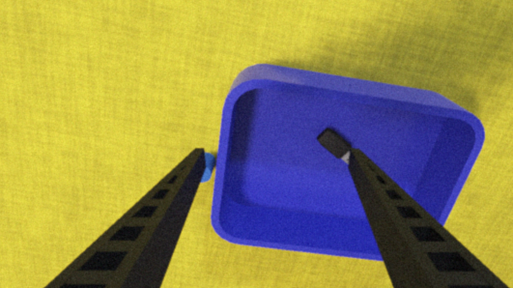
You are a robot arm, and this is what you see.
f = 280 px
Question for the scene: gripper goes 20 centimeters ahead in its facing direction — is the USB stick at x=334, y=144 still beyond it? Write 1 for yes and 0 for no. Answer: 0
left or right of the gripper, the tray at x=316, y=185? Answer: right
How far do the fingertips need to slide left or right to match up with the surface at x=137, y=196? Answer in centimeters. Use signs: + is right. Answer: -13
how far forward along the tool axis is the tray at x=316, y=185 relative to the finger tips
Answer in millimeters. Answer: 106
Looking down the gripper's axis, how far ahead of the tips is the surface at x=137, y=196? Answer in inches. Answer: 4
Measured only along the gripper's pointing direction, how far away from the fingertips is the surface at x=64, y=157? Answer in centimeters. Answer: 10
